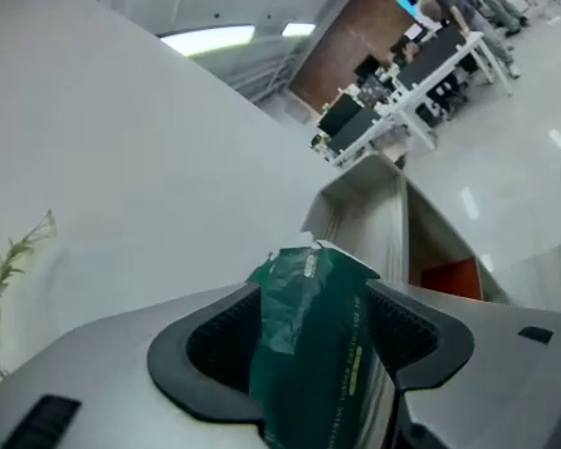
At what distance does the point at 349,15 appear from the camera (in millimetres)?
2340

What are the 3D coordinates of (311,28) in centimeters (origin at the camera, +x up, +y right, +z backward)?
(341.3, 42.5, -223.3)

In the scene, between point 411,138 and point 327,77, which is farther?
point 327,77

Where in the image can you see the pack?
(317,361)

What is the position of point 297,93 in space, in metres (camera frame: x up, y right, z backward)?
(3.354, 0.361, -4.156)

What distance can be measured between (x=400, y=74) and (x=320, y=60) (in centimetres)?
311.5

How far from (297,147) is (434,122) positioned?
9.516 feet

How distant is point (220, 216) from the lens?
0.217m

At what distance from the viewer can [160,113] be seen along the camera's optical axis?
21.8 centimetres

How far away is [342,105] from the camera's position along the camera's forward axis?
73.24 inches

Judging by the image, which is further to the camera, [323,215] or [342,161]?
[342,161]

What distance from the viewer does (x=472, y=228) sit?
40.09 inches

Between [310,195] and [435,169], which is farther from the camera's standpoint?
[435,169]

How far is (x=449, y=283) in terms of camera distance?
0.301 meters

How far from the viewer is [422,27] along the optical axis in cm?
169.2

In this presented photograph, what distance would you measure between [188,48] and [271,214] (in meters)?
1.476

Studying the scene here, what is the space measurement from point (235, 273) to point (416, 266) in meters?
0.376

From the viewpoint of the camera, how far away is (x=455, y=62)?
912 millimetres
